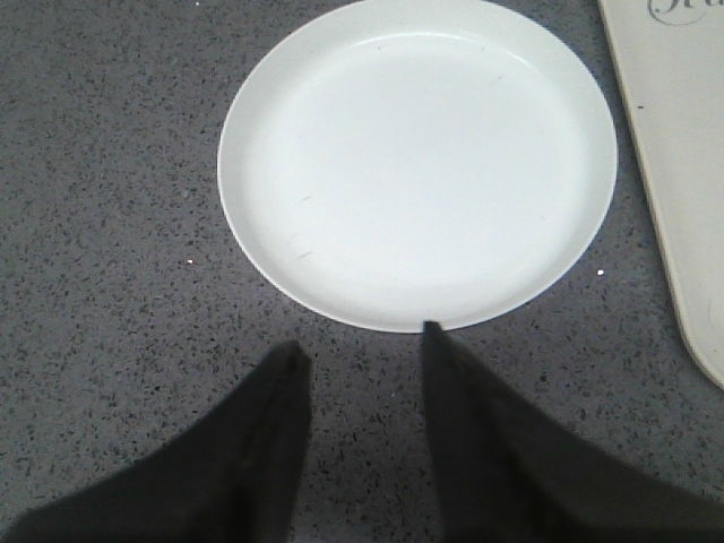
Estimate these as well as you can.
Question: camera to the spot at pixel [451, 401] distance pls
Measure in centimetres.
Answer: 10.1 cm, roughly.

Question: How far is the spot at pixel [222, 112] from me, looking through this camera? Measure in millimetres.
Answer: Roughly 309 mm.

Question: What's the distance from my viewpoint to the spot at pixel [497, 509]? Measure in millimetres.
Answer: Maybe 80 mm.

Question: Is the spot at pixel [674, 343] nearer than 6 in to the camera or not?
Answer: Nope

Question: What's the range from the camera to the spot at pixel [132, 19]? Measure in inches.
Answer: It's roughly 13.6 in from the lens.

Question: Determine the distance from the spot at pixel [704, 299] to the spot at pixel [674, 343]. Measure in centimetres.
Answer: Roughly 2.4 cm in a straight line.

